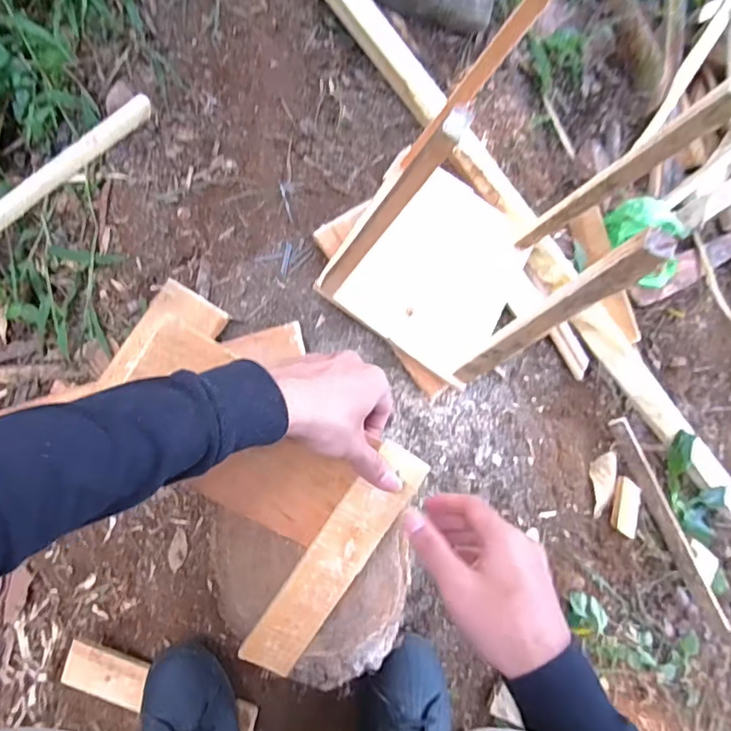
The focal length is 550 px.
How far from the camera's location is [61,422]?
258 millimetres

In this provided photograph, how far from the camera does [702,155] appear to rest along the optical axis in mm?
1083

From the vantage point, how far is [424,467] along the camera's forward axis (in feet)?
1.514

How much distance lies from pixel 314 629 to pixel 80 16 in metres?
0.759

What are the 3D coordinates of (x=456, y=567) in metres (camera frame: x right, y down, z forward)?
(0.057, 0.131, 0.374)

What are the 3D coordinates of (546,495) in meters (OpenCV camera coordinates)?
(0.224, 0.163, 0.734)

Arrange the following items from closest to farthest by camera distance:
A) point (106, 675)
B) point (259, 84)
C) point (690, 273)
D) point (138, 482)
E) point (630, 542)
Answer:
1. point (138, 482)
2. point (106, 675)
3. point (259, 84)
4. point (630, 542)
5. point (690, 273)

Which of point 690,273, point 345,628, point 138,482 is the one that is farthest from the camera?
point 690,273

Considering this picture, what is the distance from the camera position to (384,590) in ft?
1.597

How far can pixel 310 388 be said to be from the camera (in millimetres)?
365

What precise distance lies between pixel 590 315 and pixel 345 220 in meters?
0.381

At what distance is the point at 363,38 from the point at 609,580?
2.574ft

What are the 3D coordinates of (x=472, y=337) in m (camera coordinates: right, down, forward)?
(0.126, -0.035, 0.686)

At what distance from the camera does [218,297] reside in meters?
0.678

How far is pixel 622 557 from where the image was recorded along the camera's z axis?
79.3 cm

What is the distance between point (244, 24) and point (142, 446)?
0.637m

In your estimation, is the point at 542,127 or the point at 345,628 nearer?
the point at 345,628

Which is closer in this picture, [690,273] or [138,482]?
[138,482]

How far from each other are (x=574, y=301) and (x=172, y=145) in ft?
1.761

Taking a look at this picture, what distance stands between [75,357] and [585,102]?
2.940 ft

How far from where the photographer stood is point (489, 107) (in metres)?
0.785

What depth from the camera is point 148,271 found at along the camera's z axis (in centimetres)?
68.8
